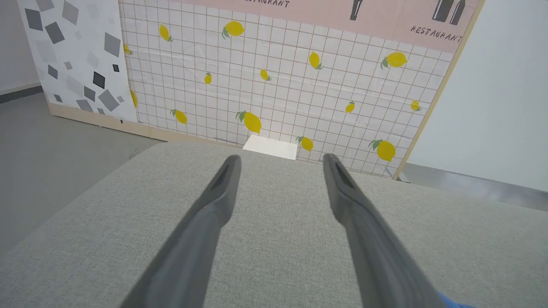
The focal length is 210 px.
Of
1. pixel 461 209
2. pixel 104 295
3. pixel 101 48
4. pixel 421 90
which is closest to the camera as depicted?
pixel 104 295

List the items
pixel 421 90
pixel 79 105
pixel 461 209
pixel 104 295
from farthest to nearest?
pixel 79 105 > pixel 421 90 > pixel 461 209 > pixel 104 295

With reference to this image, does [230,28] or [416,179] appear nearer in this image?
[230,28]

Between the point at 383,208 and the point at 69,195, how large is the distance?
988 millimetres

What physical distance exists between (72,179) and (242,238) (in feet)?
3.057

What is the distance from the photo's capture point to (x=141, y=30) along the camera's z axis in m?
0.824

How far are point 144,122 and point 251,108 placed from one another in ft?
1.898

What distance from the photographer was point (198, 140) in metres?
1.037

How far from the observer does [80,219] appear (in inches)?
9.67

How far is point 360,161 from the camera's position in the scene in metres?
0.948

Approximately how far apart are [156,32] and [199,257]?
1007 millimetres

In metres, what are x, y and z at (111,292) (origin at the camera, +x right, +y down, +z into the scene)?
(-0.147, 0.133, 0.179)

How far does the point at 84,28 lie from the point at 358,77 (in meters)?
1.164

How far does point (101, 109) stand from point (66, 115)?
0.288 meters

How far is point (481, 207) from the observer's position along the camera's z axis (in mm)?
378

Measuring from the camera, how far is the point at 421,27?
2.241ft

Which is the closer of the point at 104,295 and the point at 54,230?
the point at 104,295

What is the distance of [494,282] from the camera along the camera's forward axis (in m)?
0.228

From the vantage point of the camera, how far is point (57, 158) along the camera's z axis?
2.879ft

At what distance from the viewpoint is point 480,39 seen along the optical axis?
79.1 centimetres

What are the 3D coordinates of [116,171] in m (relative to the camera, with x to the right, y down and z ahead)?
(-0.270, 0.044, 0.351)

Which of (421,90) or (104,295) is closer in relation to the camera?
(104,295)

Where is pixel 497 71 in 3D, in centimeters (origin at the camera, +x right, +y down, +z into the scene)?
(95.7, -31.9, 83.2)
